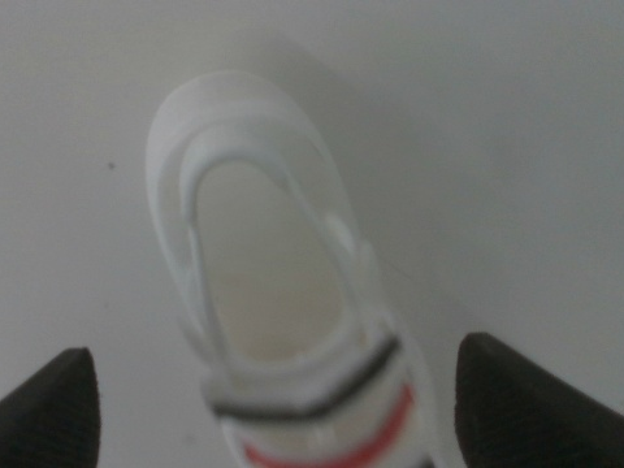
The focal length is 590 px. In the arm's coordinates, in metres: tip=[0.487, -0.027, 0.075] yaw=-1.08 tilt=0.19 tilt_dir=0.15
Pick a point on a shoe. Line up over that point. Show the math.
Shoe: pixel (265, 260)
Going straight down, the gripper lands at: (273, 304)
Error right in the image ≈ -0.001 m
Error up in the image ≈ 0.013 m
Image right, in the arm's axes = (cos(yaw), sin(yaw)) = (cos(-1.08), sin(-1.08)) = (0.471, -0.882)
Image up, in the arm's axes = (-sin(yaw), cos(yaw)) = (0.882, 0.471)
Move = error right × image right + error up × image up = -0.001 × (0.471, -0.882) + 0.013 × (0.882, 0.471) = (0.011, 0.007) m
Target = tip + move = (0.487, -0.027) + (0.011, 0.007) = (0.498, -0.020) m
Length of the move = √(0.011² + 0.007²) = 0.013 m
Lined up before the move (within 0.02 m)? 0.013 < 0.02, so yes
